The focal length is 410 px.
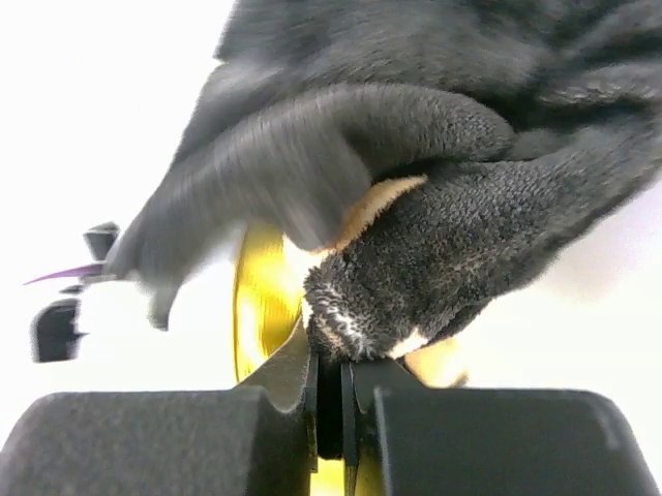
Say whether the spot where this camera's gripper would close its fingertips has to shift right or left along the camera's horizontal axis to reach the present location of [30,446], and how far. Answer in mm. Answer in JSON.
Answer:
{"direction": "left", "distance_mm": 22}

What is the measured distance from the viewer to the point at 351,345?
100 millimetres

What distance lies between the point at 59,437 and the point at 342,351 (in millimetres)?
71

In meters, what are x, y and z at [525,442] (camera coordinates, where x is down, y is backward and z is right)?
(0.015, -0.031, 0.015)

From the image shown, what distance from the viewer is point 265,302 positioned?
6.99 inches

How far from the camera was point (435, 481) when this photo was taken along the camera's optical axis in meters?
0.029

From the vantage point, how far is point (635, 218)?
0.245 meters

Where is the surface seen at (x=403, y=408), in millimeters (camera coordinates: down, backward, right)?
(13, -33, 6)

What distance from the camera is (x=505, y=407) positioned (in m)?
0.033

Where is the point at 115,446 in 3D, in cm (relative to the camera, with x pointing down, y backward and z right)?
(1.5, -3.1, -1.7)

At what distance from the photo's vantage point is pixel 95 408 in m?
0.033

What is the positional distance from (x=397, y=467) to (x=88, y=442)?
0.94 inches

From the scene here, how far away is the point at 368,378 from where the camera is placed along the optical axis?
0.081 m

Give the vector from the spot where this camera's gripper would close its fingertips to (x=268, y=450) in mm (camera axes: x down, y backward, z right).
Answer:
(-4, 111, -4)

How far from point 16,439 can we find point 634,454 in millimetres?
49

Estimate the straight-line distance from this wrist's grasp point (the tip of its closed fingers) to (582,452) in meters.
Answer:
0.120

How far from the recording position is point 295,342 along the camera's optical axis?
10.6 cm

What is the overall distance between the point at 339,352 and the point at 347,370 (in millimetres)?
10

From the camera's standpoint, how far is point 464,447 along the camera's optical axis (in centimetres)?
3.1
